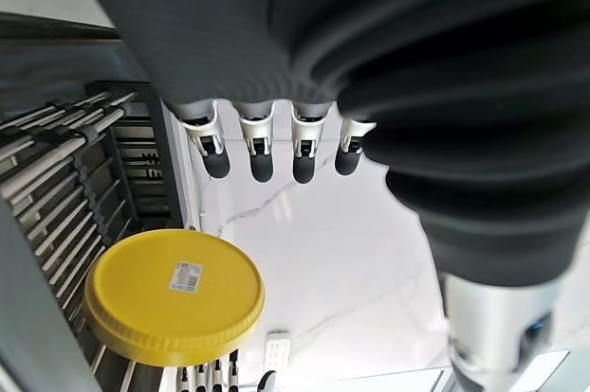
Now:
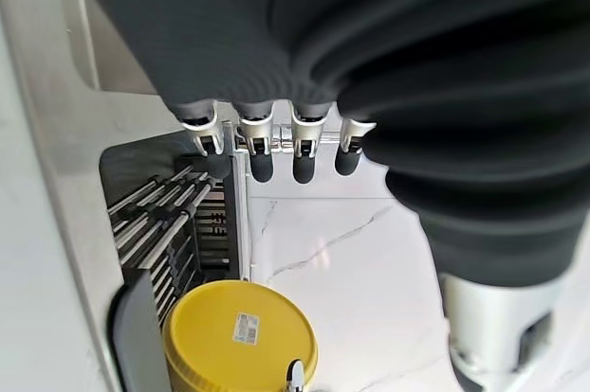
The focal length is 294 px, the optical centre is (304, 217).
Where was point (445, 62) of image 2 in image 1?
on the gripper
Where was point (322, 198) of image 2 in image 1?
[273, 139]
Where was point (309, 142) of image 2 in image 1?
on the gripper
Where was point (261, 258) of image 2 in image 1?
[210, 206]
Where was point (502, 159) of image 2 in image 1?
on the gripper
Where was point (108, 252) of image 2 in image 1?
out of view
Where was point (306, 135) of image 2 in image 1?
on the gripper
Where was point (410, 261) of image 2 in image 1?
[362, 205]
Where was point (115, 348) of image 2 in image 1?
out of view
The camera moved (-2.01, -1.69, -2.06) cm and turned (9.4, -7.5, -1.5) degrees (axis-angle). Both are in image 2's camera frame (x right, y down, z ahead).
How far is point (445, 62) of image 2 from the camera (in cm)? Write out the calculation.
Match in image 1: it moves with the camera, so can't triangulate
Depth ≈ 5.1 cm
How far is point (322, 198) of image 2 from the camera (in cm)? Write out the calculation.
Match in image 1: (273, 139)
Lens distortion: small
Corrected for the turn = (273, 139) rotated by (-9.4, 7.5, 1.5) degrees = (313, 189)
Parallax in x = 313 - 322 = -9 px, too small to triangulate
Depth ≈ 64.7 cm
